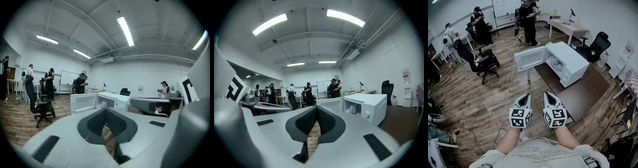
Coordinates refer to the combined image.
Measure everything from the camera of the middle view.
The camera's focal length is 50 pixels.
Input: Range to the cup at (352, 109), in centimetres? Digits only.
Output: 46
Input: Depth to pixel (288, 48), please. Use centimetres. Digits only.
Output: 223
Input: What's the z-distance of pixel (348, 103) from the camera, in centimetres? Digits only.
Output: 58
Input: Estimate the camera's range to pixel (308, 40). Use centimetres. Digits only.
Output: 198
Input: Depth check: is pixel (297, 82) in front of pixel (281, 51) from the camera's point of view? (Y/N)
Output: N
